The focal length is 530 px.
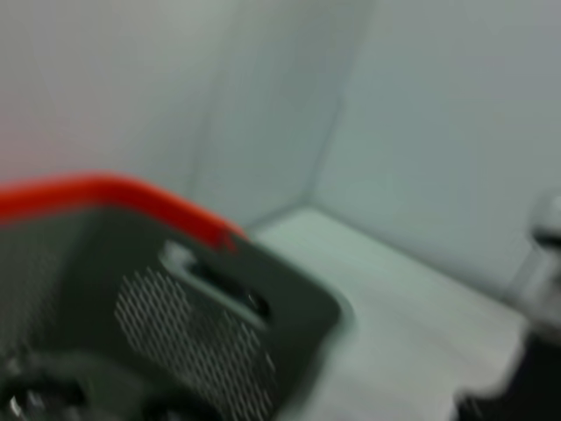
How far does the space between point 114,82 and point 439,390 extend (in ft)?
1.550

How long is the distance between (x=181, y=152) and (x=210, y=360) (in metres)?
0.244

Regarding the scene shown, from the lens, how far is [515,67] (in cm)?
78.6

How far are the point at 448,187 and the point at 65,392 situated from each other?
663mm

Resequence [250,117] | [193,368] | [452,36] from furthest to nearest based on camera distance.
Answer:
[452,36], [250,117], [193,368]

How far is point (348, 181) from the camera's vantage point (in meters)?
0.960

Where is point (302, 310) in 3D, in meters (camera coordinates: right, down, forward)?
(0.021, 0.071, 0.394)

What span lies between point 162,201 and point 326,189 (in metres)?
0.581

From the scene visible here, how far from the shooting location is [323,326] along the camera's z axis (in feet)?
1.241

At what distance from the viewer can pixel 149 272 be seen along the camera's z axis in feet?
1.511

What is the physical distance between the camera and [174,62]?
513 mm

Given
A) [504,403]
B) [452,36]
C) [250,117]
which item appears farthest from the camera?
[452,36]

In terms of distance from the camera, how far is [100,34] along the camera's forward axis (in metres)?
0.424

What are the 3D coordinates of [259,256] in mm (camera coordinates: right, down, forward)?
(-11, 32, 407)

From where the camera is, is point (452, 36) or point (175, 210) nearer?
point (175, 210)

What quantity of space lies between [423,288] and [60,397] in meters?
0.545

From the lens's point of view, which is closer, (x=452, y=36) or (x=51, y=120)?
(x=51, y=120)

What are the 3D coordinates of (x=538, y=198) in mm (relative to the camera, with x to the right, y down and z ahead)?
(405, -24, 828)

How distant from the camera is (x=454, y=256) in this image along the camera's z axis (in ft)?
3.003

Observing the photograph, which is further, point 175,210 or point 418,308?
point 418,308

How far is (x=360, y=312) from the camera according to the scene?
0.703m

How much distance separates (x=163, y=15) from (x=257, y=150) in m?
0.294

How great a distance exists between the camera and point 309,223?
0.896 m
